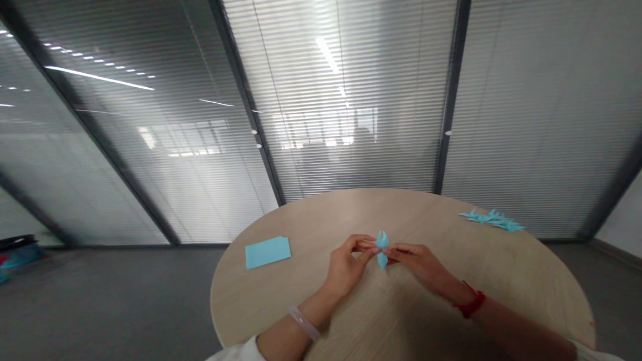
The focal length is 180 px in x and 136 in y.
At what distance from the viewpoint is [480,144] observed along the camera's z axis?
0.931 meters

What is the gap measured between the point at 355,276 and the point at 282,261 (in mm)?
237

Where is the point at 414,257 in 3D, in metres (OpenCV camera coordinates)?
(0.159, 0.174, 0.277)

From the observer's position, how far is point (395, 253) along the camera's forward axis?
300 millimetres

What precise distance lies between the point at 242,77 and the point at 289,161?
2112 mm

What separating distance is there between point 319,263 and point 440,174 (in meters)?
1.043

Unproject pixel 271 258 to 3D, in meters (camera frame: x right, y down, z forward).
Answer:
(-0.124, 0.264, 0.462)

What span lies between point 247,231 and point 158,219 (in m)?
1.582

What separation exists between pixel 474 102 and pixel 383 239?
1146mm

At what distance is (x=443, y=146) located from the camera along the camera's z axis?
969mm

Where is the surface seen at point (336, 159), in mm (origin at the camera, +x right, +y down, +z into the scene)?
(267, -446, 2936)

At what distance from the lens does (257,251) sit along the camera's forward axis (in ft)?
1.650

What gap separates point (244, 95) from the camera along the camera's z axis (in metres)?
1.093

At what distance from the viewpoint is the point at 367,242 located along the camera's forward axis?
319 millimetres

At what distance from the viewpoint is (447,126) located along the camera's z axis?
3.019ft

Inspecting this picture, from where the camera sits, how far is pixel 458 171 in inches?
39.47

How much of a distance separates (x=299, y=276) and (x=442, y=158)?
1.103 meters

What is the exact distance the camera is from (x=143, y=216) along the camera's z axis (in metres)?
1.670
